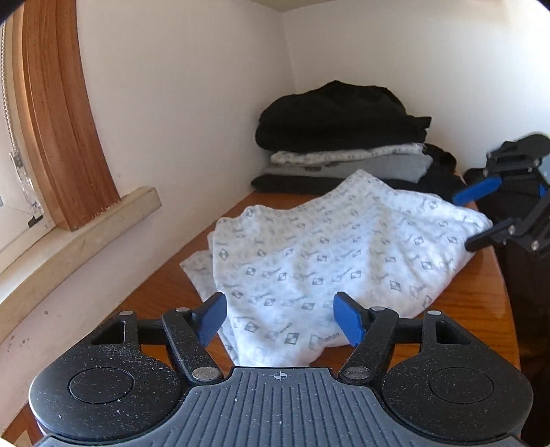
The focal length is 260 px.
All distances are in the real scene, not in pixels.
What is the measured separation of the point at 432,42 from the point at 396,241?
0.576 meters

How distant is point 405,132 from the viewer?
38.1cm

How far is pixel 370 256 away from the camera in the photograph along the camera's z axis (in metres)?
0.206

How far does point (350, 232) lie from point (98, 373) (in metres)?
0.248

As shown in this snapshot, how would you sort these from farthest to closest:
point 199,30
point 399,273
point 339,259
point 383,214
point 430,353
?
point 199,30, point 383,214, point 339,259, point 399,273, point 430,353

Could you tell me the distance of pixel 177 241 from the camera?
0.354m

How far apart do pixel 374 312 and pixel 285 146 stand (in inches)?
17.41

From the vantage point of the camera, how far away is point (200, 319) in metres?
0.099

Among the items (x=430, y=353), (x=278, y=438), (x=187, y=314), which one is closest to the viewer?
(x=278, y=438)

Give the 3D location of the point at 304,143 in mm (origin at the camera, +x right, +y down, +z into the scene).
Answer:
(47, -174, 466)

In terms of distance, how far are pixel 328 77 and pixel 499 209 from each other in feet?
1.732

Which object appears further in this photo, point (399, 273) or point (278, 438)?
point (399, 273)

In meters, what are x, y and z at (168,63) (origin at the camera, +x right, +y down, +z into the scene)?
(-0.160, -0.247, 0.283)

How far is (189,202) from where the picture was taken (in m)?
0.366

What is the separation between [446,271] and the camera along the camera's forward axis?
0.599ft

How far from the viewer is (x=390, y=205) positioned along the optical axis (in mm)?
294

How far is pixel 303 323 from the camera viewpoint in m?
0.170

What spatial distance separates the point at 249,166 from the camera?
0.490 meters

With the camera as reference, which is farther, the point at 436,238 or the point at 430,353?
the point at 436,238

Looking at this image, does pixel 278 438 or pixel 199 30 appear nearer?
pixel 278 438

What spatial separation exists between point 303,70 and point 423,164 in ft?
1.440

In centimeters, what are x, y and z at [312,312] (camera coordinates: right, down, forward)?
(2.4, 5.5, 17.8)

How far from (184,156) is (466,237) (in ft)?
1.208
